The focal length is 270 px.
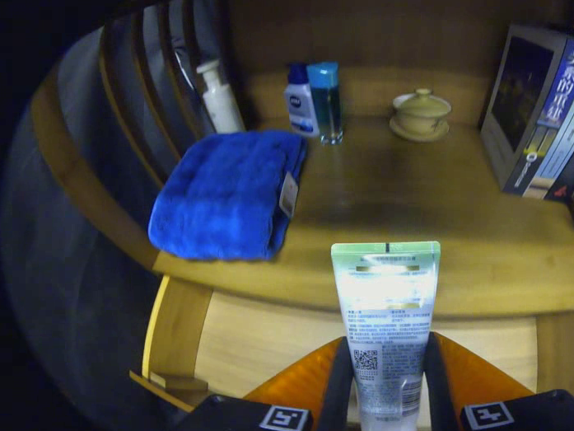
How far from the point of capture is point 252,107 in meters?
0.503

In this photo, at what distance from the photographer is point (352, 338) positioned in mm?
111

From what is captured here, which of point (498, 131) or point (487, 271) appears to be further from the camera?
point (498, 131)

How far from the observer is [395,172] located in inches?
12.86

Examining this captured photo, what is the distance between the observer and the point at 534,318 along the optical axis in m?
0.220

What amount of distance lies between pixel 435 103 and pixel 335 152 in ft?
0.545

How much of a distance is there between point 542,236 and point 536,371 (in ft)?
0.709

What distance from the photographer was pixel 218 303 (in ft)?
1.268

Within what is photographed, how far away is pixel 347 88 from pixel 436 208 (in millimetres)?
288

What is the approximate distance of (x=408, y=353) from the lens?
0.338 ft

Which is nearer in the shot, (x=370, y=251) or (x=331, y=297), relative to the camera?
(x=370, y=251)

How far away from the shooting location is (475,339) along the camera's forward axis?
0.241m

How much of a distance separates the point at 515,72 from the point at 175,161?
1.538ft

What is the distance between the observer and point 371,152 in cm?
36.7

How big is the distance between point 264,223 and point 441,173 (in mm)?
236

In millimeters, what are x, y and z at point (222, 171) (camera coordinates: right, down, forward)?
(-81, -60, 320)

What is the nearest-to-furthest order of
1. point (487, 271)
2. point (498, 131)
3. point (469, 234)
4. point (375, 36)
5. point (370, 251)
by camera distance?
1. point (370, 251)
2. point (487, 271)
3. point (469, 234)
4. point (498, 131)
5. point (375, 36)

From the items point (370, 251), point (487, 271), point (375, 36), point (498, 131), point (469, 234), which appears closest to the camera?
point (370, 251)

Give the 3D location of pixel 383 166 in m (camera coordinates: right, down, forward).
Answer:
(0.125, -0.078, 0.341)

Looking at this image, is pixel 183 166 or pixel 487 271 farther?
pixel 183 166

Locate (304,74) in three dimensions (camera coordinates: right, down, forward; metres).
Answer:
(0.004, -0.222, 0.329)

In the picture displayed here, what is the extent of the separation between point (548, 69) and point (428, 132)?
20.4cm

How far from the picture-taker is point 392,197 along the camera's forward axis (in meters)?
0.299
